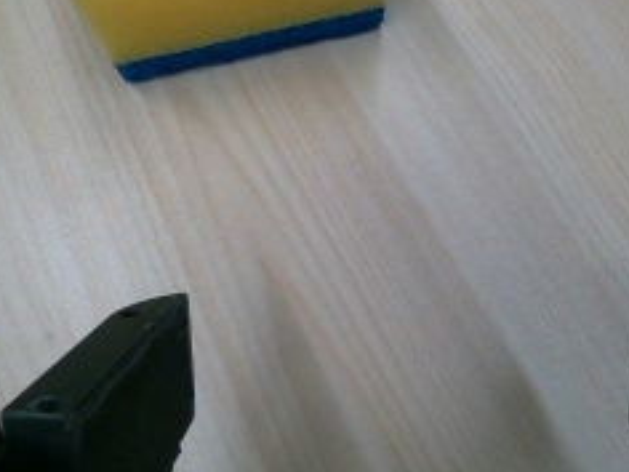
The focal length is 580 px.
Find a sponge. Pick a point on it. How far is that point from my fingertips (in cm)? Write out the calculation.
Where the fingertips would meet: at (402, 316), depth ~ 11.2 cm
Sponge: at (182, 17), depth ~ 13.2 cm
Forward = object depth - fingertip depth = 13.2 - 11.2 = 2.0 cm
Right of the fingertips ~ -4.8 cm
Down from the fingertips ~ -6.7 cm
Distance = sqrt(forward**2 + right**2 + down**2) = sqrt(2.0**2 + (-4.8)**2 + (-6.7)**2) = 8.5 cm
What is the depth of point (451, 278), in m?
0.134
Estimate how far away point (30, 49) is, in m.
0.153
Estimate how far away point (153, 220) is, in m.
0.140
